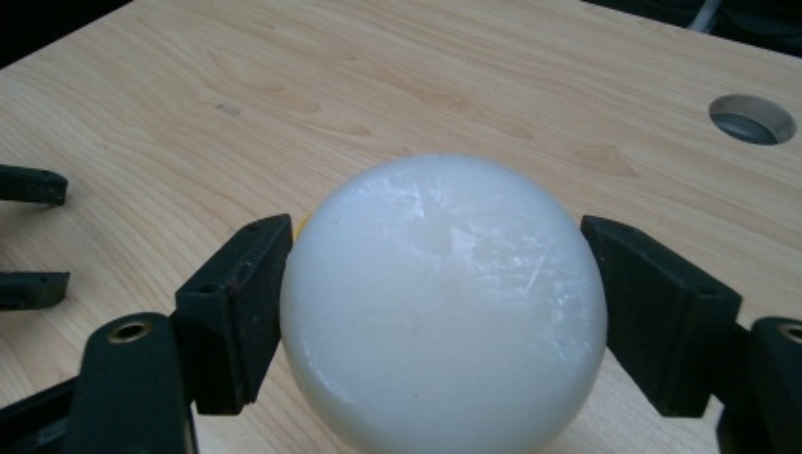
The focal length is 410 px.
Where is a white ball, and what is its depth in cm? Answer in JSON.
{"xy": [443, 314], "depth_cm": 7.4}
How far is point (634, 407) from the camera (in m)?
0.180
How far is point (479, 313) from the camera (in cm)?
7.4
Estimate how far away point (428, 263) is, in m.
0.077
